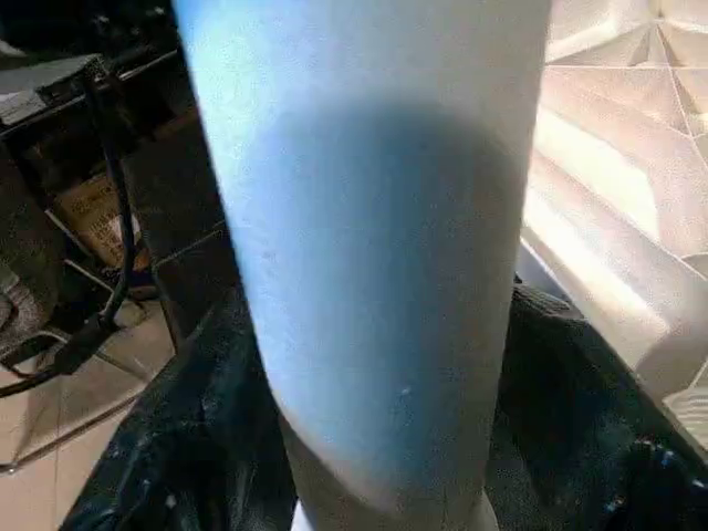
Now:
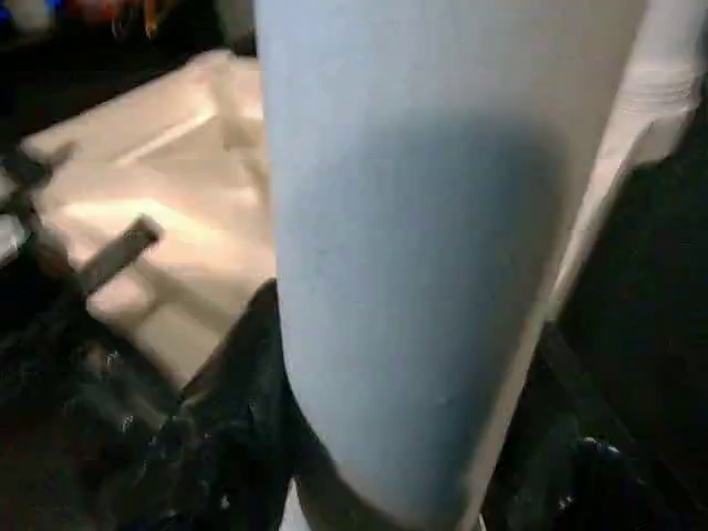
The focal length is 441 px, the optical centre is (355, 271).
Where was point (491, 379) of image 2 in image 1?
on the gripper
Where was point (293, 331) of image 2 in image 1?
moved
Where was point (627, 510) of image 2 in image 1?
on the gripper
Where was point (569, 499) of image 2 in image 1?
on the gripper
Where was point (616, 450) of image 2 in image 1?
on the gripper
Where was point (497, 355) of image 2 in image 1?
on the gripper
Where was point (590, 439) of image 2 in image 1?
on the gripper
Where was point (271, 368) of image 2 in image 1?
on the gripper
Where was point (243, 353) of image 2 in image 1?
on the gripper
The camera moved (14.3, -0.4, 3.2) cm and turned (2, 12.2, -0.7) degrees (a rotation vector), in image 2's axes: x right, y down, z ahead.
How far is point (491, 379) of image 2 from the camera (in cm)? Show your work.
Same point in image 1: it moves with the camera, so can't triangulate
Estimated depth ≈ 6.4 cm
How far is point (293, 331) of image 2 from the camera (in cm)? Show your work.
Same point in image 1: it moved, so can't triangulate
Estimated depth ≈ 6.7 cm
